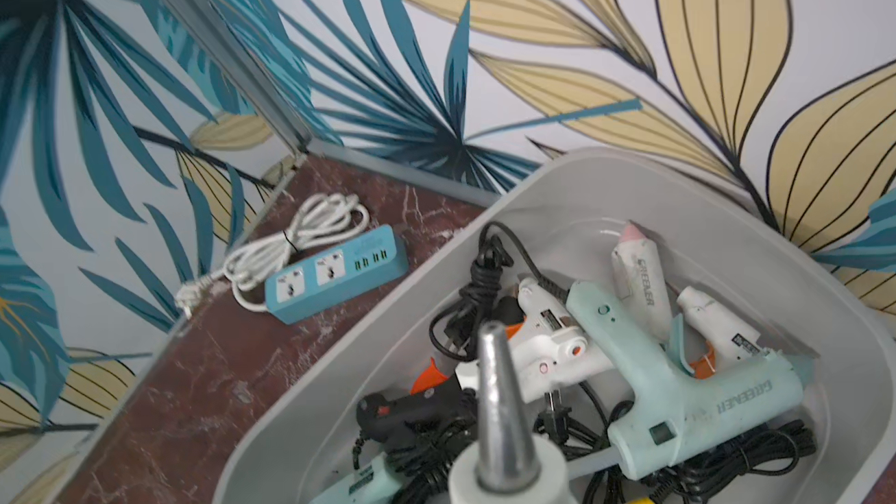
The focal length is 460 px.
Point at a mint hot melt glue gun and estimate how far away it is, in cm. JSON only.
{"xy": [687, 413], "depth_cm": 32.3}
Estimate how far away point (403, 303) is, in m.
0.406
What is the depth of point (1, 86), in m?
0.431
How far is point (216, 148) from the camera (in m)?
0.618
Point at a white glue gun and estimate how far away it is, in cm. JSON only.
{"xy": [559, 358], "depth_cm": 38.1}
